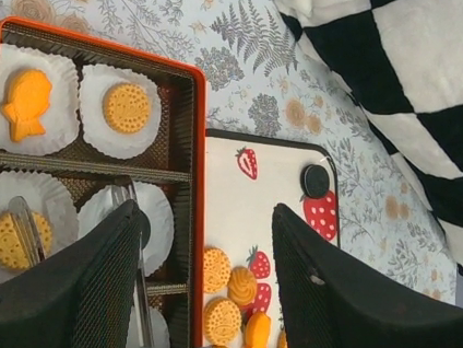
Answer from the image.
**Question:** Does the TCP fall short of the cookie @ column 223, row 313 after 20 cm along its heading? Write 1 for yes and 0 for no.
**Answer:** 0

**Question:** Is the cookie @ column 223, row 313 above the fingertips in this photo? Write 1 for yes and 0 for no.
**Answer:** 0

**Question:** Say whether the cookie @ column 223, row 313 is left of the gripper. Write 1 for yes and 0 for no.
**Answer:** 0

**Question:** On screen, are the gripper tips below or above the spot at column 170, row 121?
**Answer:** below

